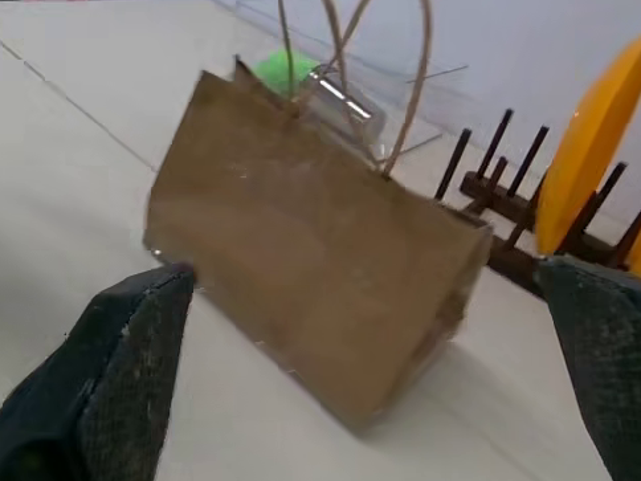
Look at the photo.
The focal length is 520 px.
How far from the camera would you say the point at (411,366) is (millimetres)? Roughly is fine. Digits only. 273
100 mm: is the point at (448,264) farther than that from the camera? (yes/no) Yes.
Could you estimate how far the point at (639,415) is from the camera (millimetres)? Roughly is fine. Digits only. 73
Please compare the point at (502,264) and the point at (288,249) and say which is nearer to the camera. point at (288,249)
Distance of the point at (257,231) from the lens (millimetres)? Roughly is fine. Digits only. 304
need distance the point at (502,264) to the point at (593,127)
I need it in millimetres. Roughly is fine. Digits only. 140
